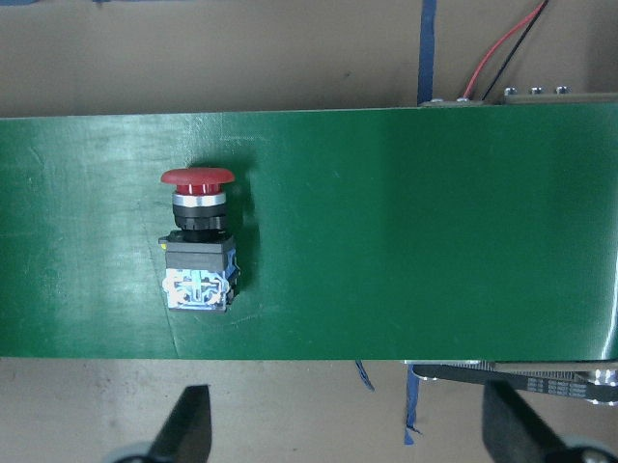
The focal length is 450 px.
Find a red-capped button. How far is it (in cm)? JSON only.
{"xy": [194, 180], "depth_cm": 24.9}
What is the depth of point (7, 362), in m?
0.37
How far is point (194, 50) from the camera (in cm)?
32.2
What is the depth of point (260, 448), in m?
0.37
